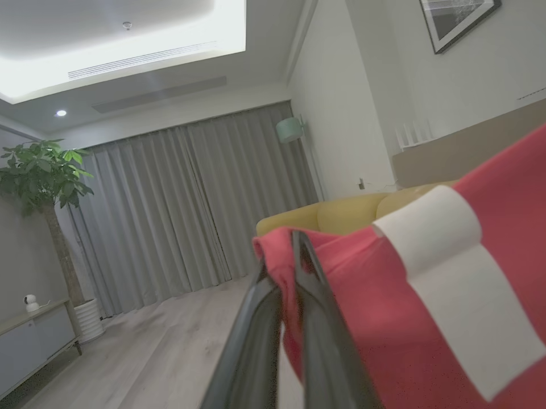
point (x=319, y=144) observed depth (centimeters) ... 306.6
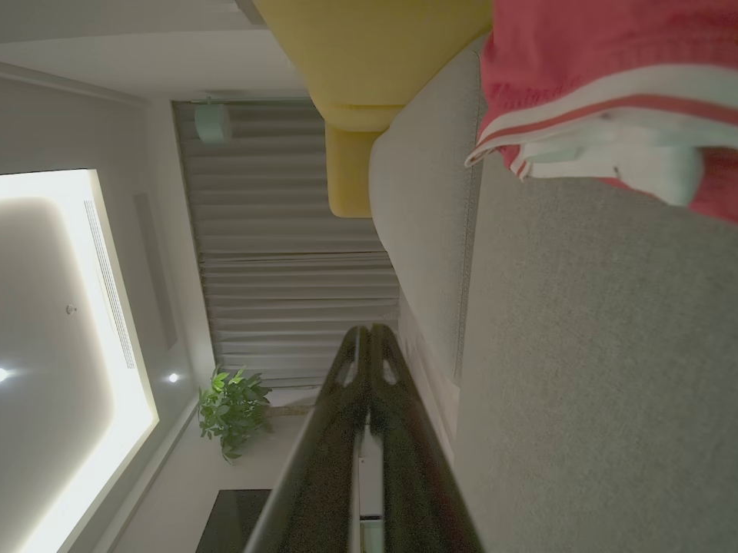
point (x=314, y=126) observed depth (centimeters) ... 349.6
